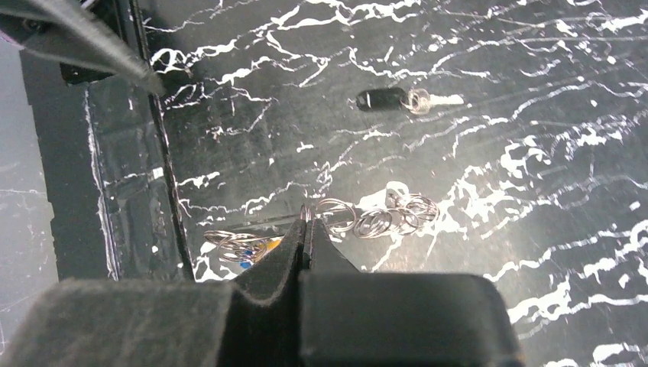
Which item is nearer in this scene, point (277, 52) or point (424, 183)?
point (424, 183)

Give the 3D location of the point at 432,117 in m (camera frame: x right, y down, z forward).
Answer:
(0.104, -0.067, 0.321)

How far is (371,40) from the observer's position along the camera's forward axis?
335mm

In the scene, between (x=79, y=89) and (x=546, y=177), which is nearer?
(x=546, y=177)

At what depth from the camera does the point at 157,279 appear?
31.2 cm

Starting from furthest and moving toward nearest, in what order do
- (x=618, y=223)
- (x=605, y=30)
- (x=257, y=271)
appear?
(x=605, y=30)
(x=618, y=223)
(x=257, y=271)

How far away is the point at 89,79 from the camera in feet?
1.122

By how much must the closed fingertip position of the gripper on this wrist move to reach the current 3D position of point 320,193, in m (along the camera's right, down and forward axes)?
(0.004, -0.011, 0.166)

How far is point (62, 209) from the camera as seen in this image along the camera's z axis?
1.059 feet

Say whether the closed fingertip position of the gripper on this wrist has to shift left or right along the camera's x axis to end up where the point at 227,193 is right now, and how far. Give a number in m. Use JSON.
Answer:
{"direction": "left", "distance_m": 0.086}

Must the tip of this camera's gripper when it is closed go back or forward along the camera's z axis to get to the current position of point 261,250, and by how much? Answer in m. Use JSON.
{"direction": "forward", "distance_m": 0.161}

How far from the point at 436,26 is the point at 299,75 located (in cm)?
14.8

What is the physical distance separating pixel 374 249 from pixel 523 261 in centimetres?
13.6

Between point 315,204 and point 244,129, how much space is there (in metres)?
0.102

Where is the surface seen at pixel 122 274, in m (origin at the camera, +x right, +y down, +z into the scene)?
(-0.193, 0.084, 0.314)

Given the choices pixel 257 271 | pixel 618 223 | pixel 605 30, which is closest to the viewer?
pixel 257 271

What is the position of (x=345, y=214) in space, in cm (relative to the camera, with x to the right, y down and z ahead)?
(2.0, 2.6, 31.1)

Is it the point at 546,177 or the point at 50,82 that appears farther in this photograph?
the point at 50,82

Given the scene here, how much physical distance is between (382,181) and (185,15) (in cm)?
27.0

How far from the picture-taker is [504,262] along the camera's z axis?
0.983 feet

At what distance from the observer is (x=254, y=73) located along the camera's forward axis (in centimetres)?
33.5

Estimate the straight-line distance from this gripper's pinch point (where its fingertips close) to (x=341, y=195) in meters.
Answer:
0.167

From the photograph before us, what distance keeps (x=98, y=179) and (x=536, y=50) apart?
45.2cm

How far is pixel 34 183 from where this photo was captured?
1.077 ft

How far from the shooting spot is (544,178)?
1.012ft

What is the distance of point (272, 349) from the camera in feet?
0.188

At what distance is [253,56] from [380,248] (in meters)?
0.229
